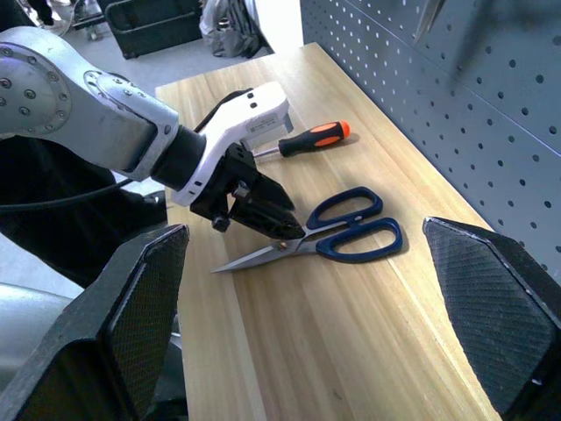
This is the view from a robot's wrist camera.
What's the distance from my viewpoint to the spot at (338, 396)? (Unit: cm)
around 24.5 centimetres
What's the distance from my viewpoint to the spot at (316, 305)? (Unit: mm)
around 295 millimetres
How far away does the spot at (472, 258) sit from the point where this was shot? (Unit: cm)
around 8.0 centimetres
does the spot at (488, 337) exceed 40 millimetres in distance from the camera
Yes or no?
yes
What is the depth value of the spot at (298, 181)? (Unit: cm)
around 39.7 centimetres
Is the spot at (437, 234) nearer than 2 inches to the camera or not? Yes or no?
no
